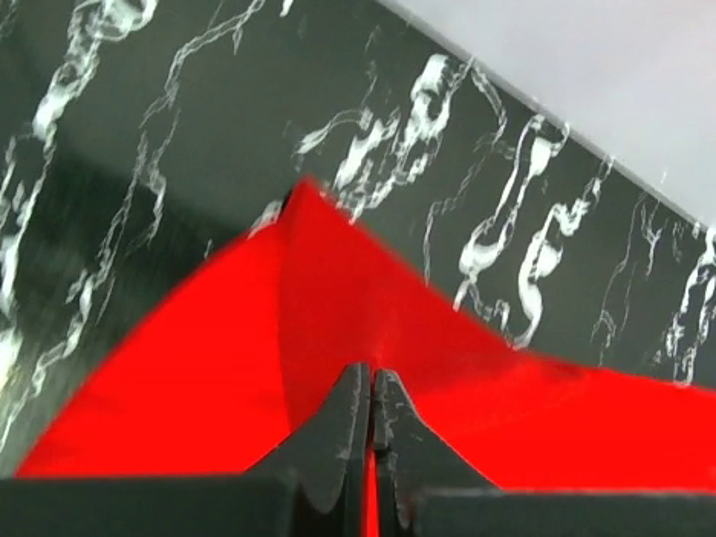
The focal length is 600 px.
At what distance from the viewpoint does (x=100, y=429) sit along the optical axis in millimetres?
267

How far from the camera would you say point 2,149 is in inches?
10.30

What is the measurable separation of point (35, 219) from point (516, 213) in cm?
24.7

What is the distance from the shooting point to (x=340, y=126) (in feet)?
1.030

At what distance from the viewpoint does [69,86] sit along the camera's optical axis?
0.272 metres

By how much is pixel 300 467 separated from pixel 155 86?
0.246 meters

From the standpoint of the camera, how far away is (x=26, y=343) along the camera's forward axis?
26.1 cm

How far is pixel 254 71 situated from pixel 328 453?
25.0 cm

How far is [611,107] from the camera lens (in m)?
0.331

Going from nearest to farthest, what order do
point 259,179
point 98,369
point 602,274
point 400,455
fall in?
1. point 400,455
2. point 98,369
3. point 259,179
4. point 602,274

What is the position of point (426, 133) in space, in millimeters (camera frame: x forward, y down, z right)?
(330, -73, 37)

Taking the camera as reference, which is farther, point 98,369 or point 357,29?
point 357,29

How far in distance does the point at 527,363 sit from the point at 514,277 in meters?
0.051

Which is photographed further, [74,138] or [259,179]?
[259,179]

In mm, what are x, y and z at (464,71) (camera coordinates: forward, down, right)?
(340, -111, 60)

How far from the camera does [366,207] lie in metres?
0.317

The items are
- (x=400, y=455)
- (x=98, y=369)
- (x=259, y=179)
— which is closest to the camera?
(x=400, y=455)

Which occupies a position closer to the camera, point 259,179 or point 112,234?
point 112,234

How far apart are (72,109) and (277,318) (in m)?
0.131

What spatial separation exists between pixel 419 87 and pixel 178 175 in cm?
13.8

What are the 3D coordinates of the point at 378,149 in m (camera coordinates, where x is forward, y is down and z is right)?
(0.321, -0.063, 0.011)

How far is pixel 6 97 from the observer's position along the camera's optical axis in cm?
26.3

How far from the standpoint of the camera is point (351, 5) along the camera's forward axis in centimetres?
31.9
